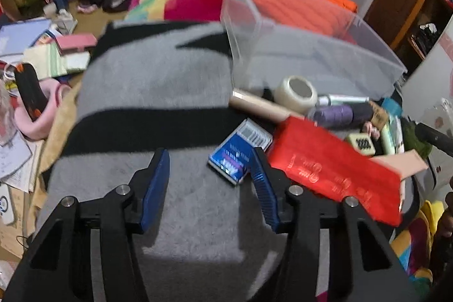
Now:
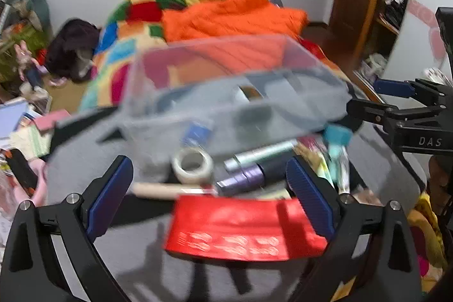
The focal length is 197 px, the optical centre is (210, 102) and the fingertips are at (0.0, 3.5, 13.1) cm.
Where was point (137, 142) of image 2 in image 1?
[245, 50]
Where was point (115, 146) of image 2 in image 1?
[199, 54]
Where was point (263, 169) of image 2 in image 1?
[354, 111]
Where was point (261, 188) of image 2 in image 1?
[344, 131]
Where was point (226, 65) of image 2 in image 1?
[295, 22]
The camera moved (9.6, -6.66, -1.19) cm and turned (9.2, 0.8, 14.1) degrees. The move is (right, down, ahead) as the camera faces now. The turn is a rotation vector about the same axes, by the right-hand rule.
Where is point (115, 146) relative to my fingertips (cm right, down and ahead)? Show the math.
In image 1: (199, 54)
Lens distortion: too large to triangulate
Estimated depth ~ 21.7 cm
Right of the camera ~ -11.7 cm
Down from the camera ~ 5.4 cm
Offset = (right, down, depth) - fingertips = (-11.7, 5.4, 21.7) - (0.0, 3.5, 13.1) = (-11.7, 1.9, 8.6) cm
Would the fingertips close on that exact spot? no
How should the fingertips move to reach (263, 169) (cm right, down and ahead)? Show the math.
In image 1: (354, 111)
Lens distortion: too large to triangulate
Estimated depth ~ 17.9 cm
Right of the camera ~ 5.2 cm
Down from the camera ~ 6.5 cm
Offset = (right, down, depth) - fingertips = (5.2, 6.5, 17.9) - (0.0, 3.5, 13.1) = (5.2, 3.0, 4.8) cm
Would the fingertips close on that exact spot? no
